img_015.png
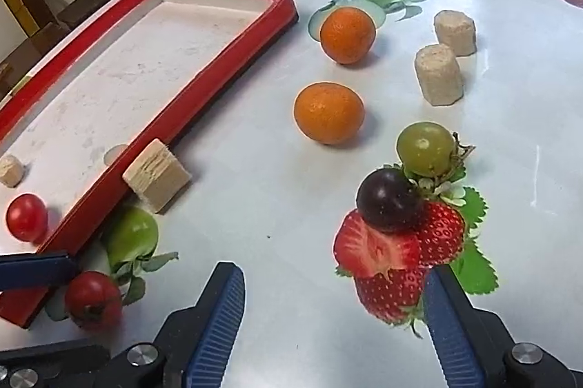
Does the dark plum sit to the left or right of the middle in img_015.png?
right
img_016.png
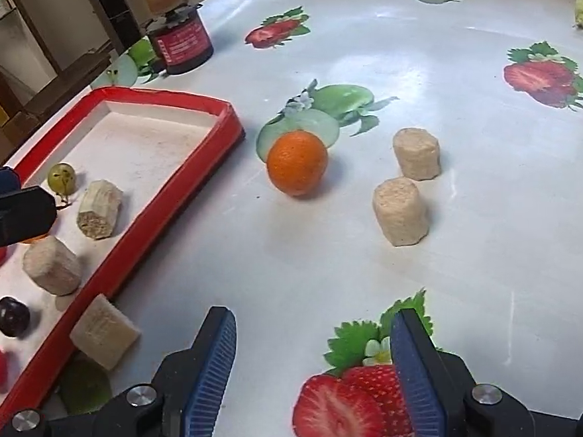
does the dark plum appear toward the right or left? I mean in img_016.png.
left
